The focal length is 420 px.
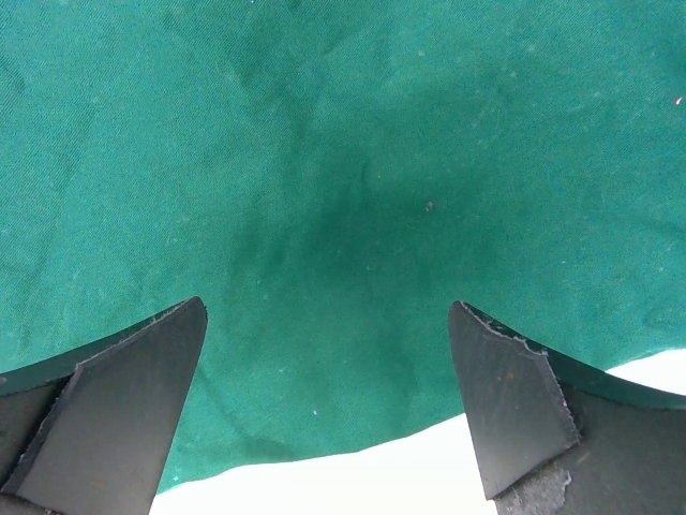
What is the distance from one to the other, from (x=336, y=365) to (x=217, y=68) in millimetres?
147

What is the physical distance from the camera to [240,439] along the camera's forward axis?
224 mm

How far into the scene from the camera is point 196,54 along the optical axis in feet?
0.56

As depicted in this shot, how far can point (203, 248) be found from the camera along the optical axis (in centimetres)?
19.4

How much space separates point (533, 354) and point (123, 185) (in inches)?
6.93

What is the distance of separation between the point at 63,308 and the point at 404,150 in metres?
0.17

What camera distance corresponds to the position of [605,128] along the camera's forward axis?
6.87 inches

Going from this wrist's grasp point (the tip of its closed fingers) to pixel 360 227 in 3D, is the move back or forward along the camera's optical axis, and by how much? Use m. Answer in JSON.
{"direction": "forward", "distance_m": 0.046}

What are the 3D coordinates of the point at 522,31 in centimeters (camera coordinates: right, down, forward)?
(7.3, -9.4, 16.8)

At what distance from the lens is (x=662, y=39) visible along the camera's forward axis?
161mm

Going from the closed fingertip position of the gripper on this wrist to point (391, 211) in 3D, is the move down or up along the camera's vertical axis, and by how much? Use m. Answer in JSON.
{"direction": "up", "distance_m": 0.041}

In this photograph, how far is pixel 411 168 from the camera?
0.19 m

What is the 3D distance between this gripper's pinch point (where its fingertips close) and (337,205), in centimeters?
6.1

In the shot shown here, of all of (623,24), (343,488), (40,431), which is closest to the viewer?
(40,431)

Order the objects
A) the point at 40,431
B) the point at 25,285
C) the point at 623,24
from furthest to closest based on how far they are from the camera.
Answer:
the point at 25,285 > the point at 623,24 > the point at 40,431

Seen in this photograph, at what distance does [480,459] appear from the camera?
11.7cm

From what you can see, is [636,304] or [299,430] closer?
[636,304]

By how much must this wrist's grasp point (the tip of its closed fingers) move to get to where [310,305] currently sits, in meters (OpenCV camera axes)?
(-0.010, 0.004, 0.055)

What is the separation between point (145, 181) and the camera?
185 millimetres

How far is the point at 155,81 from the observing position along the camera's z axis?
6.85 inches

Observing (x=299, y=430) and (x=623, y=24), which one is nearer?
(x=623, y=24)

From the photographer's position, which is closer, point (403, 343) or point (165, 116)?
point (165, 116)

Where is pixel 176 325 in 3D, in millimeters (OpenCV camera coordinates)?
(-50, 18, 124)

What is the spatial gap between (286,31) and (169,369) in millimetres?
139

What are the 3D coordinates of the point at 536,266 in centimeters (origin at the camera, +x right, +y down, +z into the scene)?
(9.1, 0.1, 19.6)

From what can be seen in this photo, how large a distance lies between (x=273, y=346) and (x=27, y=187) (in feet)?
0.43

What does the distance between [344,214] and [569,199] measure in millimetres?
101
